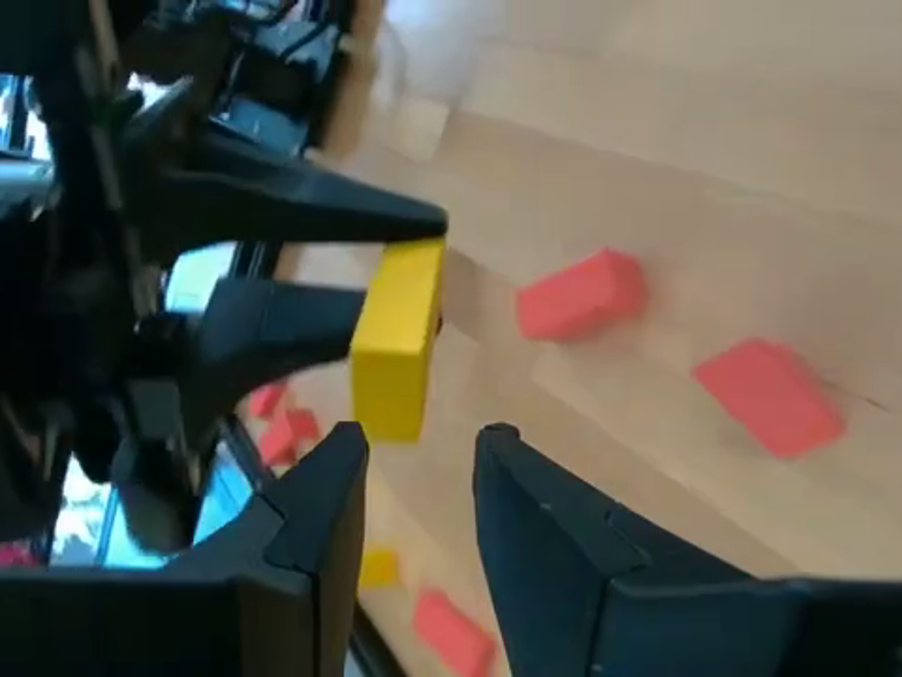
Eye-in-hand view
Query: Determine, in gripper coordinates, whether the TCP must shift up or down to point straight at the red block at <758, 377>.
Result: Down
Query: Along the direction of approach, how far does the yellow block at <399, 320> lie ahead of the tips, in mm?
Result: Around 37 millimetres
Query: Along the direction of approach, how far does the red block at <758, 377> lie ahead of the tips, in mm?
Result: Around 136 millimetres
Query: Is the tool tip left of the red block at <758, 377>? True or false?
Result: True
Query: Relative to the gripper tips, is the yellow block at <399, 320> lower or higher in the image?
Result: Higher
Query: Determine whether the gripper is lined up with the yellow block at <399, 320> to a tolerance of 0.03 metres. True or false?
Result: True
